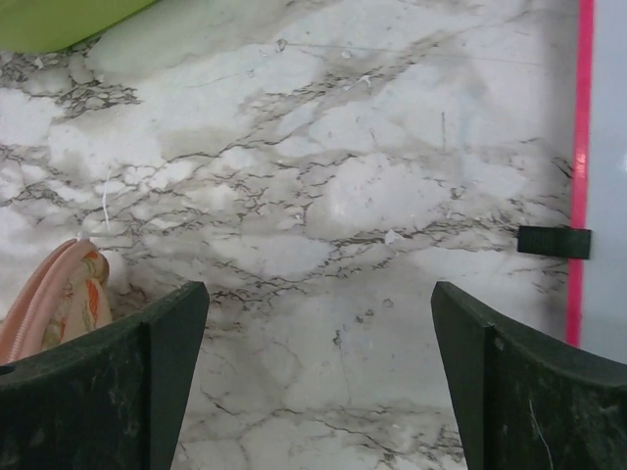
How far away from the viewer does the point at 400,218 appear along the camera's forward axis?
0.770 ft

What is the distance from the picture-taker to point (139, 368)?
99mm

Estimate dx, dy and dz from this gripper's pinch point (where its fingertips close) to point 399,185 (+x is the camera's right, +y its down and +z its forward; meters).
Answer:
(0.047, -0.047, 0.086)

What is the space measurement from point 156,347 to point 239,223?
15.9 cm

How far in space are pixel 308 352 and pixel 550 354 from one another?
183 millimetres

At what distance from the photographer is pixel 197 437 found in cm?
27.0

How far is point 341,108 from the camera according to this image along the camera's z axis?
0.245 m

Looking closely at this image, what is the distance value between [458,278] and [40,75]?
0.317 metres

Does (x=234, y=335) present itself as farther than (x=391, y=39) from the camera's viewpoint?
Yes

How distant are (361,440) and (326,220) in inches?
5.01

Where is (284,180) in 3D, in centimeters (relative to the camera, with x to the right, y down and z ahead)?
(-1.7, -3.2, 25.5)

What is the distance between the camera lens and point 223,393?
0.265 metres

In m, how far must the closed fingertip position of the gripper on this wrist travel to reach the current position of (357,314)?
0.099

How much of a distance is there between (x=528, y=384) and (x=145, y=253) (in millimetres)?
257

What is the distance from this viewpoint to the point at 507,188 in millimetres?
218

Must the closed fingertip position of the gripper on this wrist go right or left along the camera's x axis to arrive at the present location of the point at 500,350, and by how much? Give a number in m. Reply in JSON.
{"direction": "right", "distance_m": 0.038}

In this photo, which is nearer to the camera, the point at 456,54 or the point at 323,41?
the point at 456,54

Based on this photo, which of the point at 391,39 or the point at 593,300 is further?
the point at 391,39

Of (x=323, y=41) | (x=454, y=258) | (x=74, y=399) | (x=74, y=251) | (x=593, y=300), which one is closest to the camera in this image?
(x=74, y=399)

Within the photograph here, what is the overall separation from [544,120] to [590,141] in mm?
42

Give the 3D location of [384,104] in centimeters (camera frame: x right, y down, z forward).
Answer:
(4.0, -7.4, 23.8)

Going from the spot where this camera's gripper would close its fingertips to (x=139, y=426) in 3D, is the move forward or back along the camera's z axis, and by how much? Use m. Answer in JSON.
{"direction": "back", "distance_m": 0.050}

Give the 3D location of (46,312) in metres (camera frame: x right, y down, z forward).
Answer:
(-0.104, 0.030, 0.170)

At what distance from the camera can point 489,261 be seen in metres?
0.220

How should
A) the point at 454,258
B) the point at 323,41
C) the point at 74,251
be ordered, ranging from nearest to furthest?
1. the point at 74,251
2. the point at 454,258
3. the point at 323,41

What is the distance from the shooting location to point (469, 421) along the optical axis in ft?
0.358

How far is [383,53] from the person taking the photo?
238 millimetres
